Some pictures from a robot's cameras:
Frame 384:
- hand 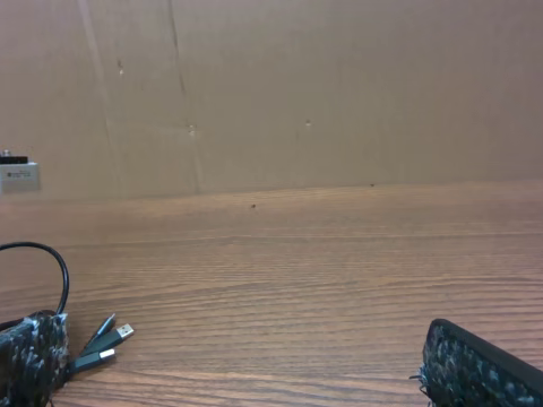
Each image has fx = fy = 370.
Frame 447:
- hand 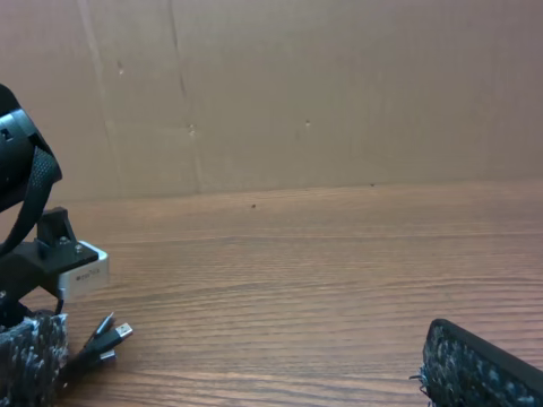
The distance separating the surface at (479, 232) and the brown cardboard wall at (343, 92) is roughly 27.0 centimetres.
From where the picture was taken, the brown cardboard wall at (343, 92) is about 56.4 centimetres away.
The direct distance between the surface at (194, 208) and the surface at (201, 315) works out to 25.9 centimetres.
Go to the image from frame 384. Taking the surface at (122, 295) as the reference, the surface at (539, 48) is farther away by 11.9 centimetres.
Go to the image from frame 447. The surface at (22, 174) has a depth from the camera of 19.3 centimetres.
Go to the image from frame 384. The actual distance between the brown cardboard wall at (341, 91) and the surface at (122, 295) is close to 42.0 centimetres.
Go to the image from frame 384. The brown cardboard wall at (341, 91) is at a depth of 56.3 centimetres.
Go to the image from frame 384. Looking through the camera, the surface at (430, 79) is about 55.0 centimetres away.
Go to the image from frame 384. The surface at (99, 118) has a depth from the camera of 60.2 centimetres.
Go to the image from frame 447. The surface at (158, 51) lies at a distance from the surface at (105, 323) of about 40.5 centimetres.
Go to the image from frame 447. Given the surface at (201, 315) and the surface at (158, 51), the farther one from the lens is the surface at (158, 51).
